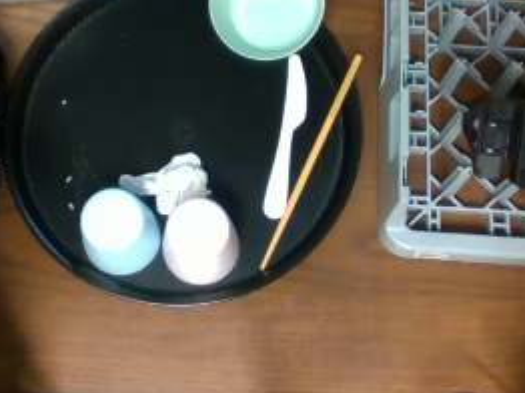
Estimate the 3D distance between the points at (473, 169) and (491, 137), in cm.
3.1
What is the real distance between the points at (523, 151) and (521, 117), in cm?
2.6
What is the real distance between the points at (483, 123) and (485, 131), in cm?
0.7
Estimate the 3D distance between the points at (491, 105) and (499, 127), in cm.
2.0
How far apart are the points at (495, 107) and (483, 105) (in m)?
0.010
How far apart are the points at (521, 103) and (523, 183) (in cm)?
6.2
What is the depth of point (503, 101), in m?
0.715
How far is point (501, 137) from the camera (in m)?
0.720
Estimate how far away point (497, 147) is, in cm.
72.1
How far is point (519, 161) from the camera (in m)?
0.704
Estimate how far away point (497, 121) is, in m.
0.717
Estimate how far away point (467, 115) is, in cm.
78.7
